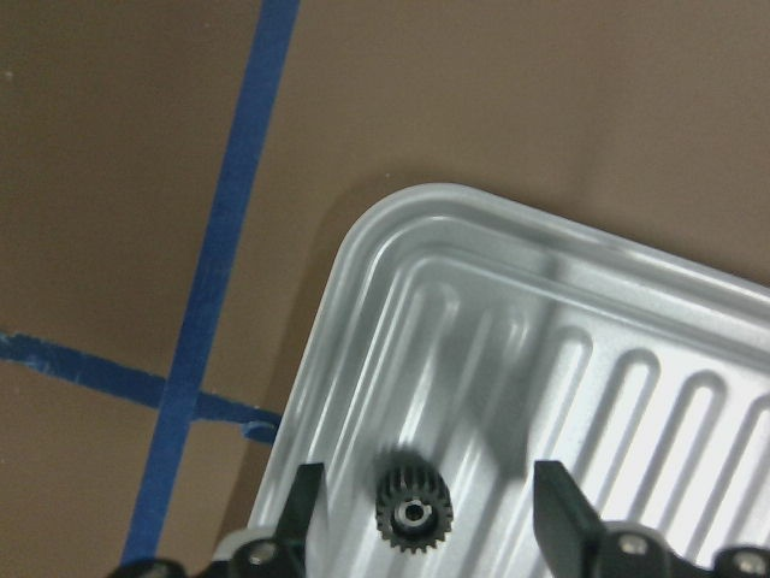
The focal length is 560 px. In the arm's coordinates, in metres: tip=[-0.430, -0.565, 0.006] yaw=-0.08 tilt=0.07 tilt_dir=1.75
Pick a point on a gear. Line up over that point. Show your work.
Gear: pixel (415, 514)
Spot straight below the gripper: (428, 490)
Offset right in the image ≈ -0.005 m
Offset up in the image ≈ -0.005 m
Image right, in the arm's axes = (cos(yaw), sin(yaw)) = (cos(-0.08), sin(-0.08)) = (0.997, -0.080)
Image up, in the arm's axes = (-sin(yaw), cos(yaw)) = (0.080, 0.997)
Move = offset right × image right + offset up × image up = -0.005 × (0.997, -0.080) + (-0.005) × (0.080, 0.997) = (-0.005, -0.005) m
Goal = tip + move = (-0.430, -0.565) + (-0.005, -0.005) = (-0.435, -0.570) m
Distance to move = √((-0.005)² + (-0.005)²) = 0.007 m
Already lined up (within 0.02 m)? 0.007 < 0.02, so yes
